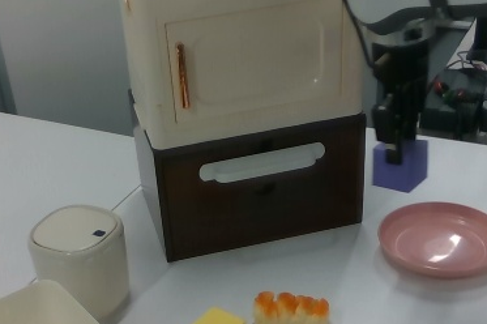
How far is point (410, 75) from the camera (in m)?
1.058
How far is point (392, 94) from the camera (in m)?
1.077
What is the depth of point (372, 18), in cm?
90.6
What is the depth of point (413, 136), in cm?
116.3
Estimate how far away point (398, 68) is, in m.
1.054
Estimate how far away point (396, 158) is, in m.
1.123
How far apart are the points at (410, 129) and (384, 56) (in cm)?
14.9
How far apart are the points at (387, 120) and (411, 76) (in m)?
0.066
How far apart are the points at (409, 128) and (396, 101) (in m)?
0.098
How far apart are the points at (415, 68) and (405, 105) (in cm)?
5.6
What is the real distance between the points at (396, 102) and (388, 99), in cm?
1.3
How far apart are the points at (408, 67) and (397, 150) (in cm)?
12.7
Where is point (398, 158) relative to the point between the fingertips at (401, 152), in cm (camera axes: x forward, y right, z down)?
-2.9, -1.1, 1.1
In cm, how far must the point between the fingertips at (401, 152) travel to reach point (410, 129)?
3.6
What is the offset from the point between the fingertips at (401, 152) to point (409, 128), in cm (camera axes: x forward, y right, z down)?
0.3, 1.2, -3.4
